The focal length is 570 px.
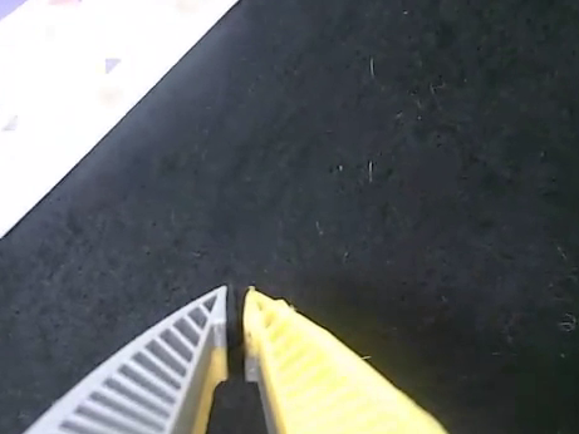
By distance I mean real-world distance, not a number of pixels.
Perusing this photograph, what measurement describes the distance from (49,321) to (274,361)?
3.26 inches

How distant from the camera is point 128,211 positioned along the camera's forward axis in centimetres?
16.1

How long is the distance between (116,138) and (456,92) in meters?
0.096

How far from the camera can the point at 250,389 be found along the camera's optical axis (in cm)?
15.8

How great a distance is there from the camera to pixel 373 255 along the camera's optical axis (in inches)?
6.28

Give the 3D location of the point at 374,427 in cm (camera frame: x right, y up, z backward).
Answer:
(1.3, -3.3, -9.0)

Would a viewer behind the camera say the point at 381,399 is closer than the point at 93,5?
Yes

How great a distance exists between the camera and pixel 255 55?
0.529 ft

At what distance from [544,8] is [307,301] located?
10.3cm

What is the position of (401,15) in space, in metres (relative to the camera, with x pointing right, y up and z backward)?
(0.031, 0.056, -0.161)

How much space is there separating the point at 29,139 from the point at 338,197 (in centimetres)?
9.0

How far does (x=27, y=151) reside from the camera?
0.162 m

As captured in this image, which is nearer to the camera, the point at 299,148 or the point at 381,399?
the point at 381,399

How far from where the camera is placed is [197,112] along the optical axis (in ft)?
0.529

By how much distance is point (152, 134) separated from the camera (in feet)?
0.530

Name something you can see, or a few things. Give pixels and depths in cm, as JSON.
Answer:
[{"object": "printed pattern card", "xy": [39, 38], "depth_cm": 16.2}]

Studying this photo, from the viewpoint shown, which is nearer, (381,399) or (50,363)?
(381,399)

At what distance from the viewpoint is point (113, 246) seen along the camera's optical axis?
16.1cm
